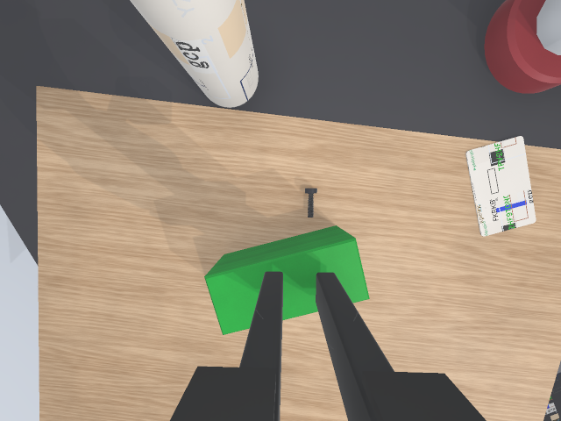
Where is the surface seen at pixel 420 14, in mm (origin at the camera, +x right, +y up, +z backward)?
(125, 175, -179)

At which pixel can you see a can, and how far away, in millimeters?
(208,44), 105 millimeters

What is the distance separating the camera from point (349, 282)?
14.7cm

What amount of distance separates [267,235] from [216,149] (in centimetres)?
9.6

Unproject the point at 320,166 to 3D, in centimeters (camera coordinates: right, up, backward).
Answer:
(3.8, 4.2, -19.2)

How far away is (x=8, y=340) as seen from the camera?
346 mm

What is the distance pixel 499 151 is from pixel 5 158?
47.3cm

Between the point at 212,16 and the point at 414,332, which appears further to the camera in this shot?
the point at 414,332

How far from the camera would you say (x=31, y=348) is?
0.37 m

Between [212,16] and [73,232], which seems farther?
[73,232]

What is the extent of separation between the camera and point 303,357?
0.21m

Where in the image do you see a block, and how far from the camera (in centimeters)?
(297, 267), 14.6 centimeters

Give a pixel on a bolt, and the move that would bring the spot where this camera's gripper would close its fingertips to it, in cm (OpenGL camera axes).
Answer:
(310, 200), offset (1.5, 6.4, -4.6)

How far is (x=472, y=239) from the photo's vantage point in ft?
0.65

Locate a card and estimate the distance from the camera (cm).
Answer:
(501, 186), 19.3 cm

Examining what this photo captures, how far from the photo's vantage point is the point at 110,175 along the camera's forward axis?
19.4 cm

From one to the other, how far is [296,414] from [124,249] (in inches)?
10.03

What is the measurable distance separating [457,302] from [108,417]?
15.60 inches

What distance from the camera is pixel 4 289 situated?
0.37 metres

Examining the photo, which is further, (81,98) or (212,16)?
(81,98)

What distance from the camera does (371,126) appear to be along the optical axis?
18.8 cm
